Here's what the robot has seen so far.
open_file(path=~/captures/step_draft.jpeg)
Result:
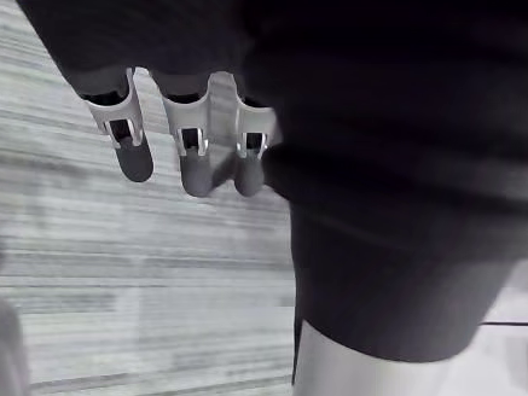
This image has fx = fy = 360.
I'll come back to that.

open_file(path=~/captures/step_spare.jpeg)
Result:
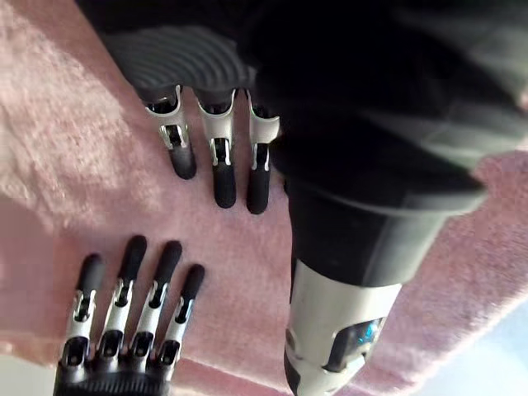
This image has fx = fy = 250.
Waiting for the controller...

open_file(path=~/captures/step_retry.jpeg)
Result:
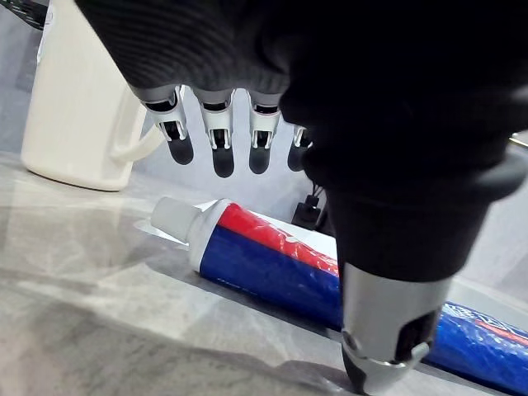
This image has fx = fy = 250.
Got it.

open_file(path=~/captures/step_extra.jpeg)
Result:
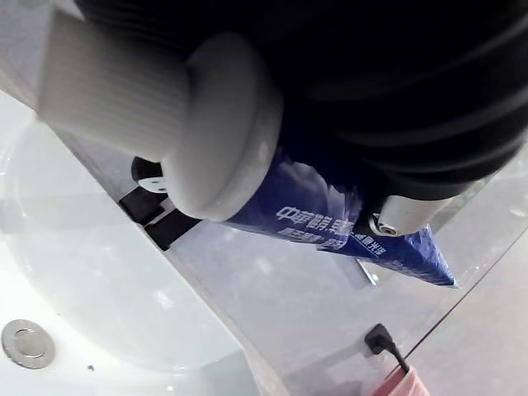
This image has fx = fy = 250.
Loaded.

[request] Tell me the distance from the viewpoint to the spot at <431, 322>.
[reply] 25.4 inches.
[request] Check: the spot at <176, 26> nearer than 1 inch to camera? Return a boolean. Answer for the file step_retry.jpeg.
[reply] False
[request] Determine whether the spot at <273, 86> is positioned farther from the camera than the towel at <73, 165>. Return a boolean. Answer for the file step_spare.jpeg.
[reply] False
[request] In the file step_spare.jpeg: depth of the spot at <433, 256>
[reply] 6.7 inches.
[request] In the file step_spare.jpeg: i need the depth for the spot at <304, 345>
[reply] 3.2 inches.
